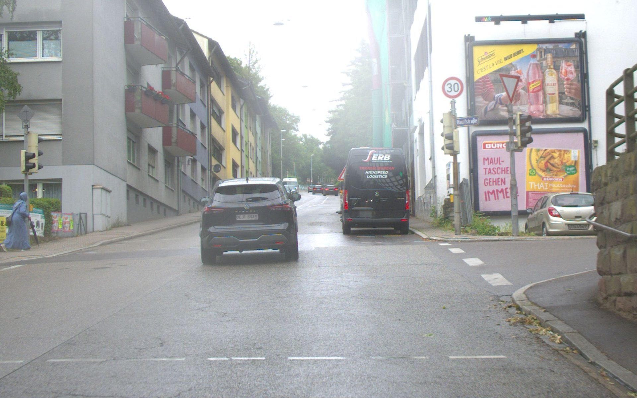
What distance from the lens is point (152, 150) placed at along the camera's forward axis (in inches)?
1961

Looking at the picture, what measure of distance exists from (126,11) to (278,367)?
122 feet

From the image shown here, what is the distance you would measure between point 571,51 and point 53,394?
32.3m

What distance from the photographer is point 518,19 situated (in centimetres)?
3737

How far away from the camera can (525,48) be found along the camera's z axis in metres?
38.4

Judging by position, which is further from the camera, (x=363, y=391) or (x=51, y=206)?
(x=51, y=206)

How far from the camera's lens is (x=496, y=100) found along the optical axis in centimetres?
3826

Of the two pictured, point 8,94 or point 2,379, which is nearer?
point 2,379

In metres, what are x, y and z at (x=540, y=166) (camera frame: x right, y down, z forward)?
(7.48, -0.95, 37.88)

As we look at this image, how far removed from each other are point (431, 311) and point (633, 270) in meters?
2.84

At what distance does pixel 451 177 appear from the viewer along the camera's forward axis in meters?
38.2

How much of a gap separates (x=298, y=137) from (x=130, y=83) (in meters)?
25.9

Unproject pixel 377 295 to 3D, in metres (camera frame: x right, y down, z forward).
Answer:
(0.83, 1.36, 15.41)

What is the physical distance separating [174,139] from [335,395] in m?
48.2

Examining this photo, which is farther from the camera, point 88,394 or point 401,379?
point 401,379

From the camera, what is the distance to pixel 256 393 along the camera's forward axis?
832cm

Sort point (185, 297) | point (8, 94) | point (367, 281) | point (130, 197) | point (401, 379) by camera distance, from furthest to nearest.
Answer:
1. point (130, 197)
2. point (8, 94)
3. point (367, 281)
4. point (185, 297)
5. point (401, 379)

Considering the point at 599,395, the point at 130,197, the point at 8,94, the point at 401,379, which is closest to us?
the point at 599,395

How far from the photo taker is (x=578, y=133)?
37.9 m

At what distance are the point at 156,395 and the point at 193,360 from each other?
5.57 ft

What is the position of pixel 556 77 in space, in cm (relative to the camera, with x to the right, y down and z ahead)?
(808, -393, 3822)

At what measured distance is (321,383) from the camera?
876 cm

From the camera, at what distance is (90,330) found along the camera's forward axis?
487 inches
